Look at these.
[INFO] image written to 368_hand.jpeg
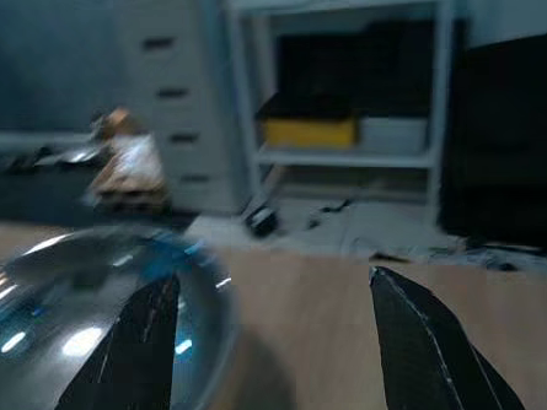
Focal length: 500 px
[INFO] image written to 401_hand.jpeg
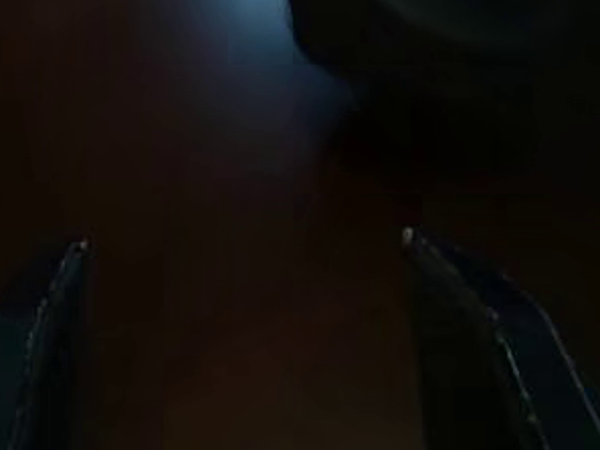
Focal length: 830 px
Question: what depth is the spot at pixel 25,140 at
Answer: 33.1 cm

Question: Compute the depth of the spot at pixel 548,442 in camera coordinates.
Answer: 7.7 cm

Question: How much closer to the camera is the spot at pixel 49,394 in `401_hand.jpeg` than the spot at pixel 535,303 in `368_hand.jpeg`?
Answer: 25.2 cm

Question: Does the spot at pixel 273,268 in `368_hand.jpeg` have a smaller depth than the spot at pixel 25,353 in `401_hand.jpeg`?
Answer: No

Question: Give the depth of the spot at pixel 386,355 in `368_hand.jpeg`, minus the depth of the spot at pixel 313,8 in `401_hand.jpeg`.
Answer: -19.2 cm

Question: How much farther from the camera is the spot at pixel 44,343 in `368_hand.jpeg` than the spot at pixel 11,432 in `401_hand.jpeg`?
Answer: 22.6 cm

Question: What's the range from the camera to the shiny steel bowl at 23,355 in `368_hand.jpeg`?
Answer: 29.2 cm

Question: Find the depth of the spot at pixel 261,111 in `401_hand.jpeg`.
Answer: 33.1 cm

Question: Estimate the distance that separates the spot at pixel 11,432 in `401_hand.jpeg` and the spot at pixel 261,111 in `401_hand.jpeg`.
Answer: 26.8 cm

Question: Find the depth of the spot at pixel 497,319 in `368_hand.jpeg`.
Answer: 32.9 cm

